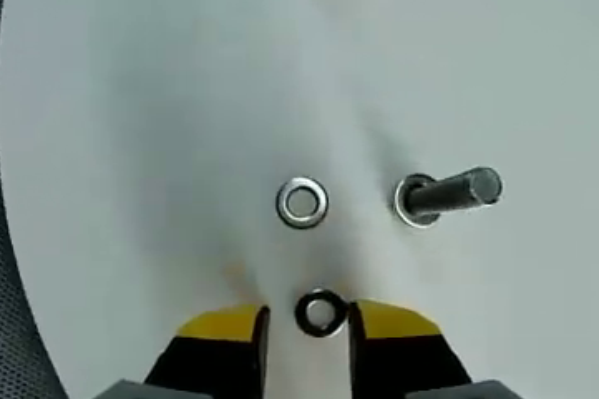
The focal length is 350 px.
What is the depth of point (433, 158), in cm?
12.9
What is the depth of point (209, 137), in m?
0.134
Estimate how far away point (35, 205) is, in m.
0.130
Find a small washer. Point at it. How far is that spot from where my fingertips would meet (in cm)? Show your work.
Where the fingertips would meet: pixel (321, 292), depth ≈ 12.8 cm
Small washer: pixel (296, 185), depth ≈ 12.8 cm
Ahead = object depth − fingertip depth = 12.8 − 12.8 = 0.0 cm
Right of the fingertips ≈ -1.0 cm
Down from the fingertips ≈ -4.2 cm
Distance = √(ahead² + right² + down²) = √(0.0² + (-1.0)² + (-4.2)²) = 4.3 cm
